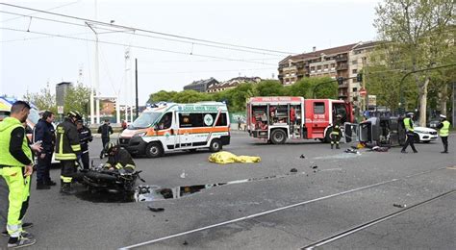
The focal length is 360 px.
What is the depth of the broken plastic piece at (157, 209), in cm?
628.1
